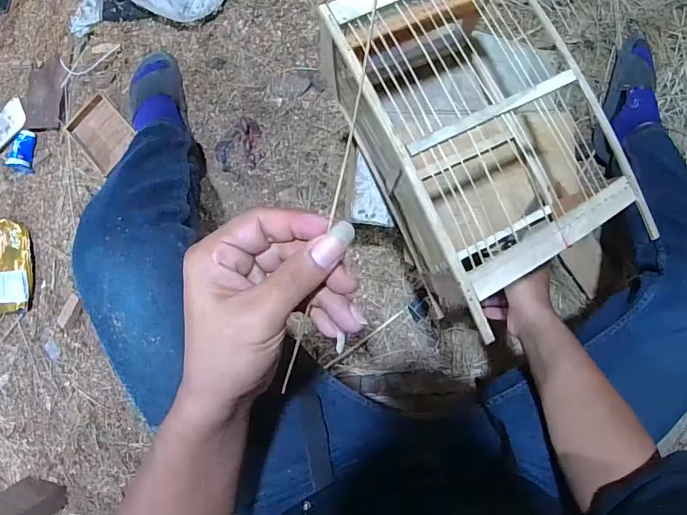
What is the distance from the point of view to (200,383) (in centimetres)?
25.8

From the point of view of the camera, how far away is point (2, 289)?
89.0 cm

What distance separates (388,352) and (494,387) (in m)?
0.309

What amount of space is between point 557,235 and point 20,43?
3.869ft

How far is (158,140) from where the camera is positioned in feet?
2.237

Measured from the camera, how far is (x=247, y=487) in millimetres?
458

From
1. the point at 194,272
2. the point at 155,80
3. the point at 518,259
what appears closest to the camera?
the point at 194,272

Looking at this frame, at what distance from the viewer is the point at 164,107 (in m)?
0.833

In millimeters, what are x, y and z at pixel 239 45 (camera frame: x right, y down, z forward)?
(-204, -426, 862)

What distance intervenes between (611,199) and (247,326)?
36.4cm

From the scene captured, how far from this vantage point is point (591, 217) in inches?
15.95

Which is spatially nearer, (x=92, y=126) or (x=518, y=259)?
(x=518, y=259)

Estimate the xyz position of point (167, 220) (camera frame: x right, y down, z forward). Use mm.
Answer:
(-189, -39, 481)

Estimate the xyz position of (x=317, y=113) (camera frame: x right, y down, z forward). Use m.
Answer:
(-0.047, -0.268, 0.852)

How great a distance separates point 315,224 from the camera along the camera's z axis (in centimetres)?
25.8

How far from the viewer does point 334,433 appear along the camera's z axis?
48.5cm

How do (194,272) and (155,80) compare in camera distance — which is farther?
(155,80)

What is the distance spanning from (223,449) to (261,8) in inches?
33.10

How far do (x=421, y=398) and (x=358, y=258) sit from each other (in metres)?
0.299

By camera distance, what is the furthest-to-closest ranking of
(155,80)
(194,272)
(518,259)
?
(155,80) → (518,259) → (194,272)

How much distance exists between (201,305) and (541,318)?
0.366 meters

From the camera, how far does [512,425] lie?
477 mm
